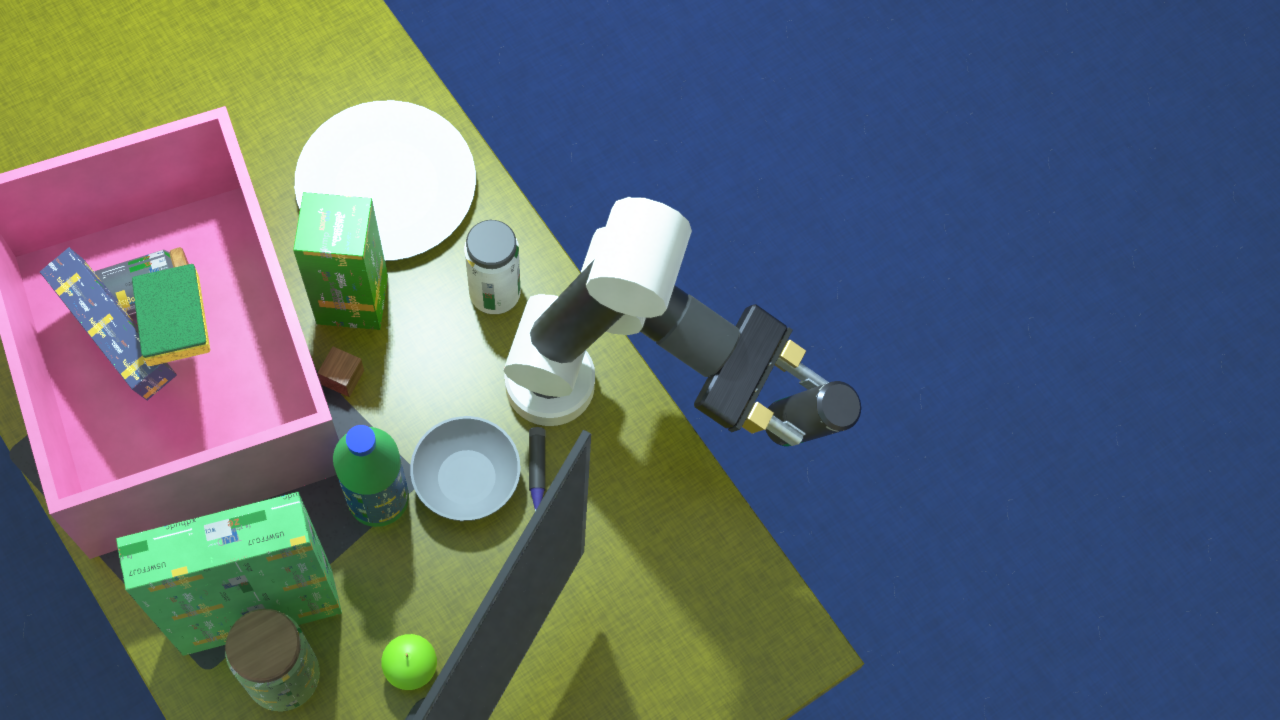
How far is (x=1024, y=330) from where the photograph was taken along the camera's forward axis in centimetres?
280.9

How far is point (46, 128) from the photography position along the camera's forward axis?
85.72 inches

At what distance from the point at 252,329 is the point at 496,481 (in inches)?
13.54

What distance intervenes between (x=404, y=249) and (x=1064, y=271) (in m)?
1.207

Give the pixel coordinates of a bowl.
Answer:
[465, 468]

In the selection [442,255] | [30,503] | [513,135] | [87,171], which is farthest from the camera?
[513,135]

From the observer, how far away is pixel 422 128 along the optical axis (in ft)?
7.172

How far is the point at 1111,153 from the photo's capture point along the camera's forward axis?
293.6 cm

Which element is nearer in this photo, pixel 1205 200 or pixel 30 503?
pixel 30 503

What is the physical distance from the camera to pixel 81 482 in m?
2.008

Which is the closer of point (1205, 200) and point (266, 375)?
point (266, 375)

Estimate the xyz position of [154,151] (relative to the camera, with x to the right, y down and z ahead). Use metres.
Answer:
(-0.549, -0.236, 2.014)

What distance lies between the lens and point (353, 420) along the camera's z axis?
205.4cm

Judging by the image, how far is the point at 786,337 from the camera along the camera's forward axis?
1922 mm

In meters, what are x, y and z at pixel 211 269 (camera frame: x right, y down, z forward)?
(-0.509, -0.107, 2.113)

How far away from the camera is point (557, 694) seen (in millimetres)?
1946

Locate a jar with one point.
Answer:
(492, 266)

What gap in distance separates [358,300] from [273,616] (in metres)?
0.393

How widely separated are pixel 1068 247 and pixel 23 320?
1.637 m
